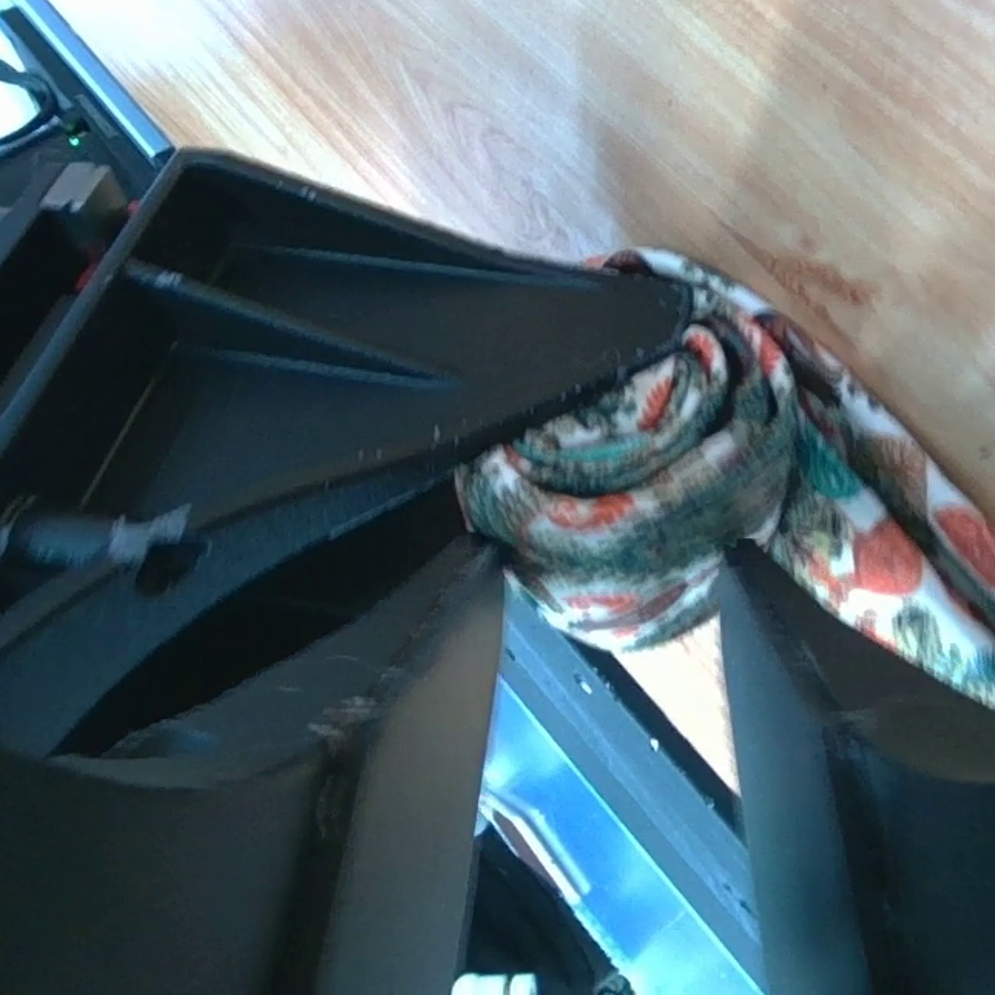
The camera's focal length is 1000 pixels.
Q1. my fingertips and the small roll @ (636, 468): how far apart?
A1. 16 mm

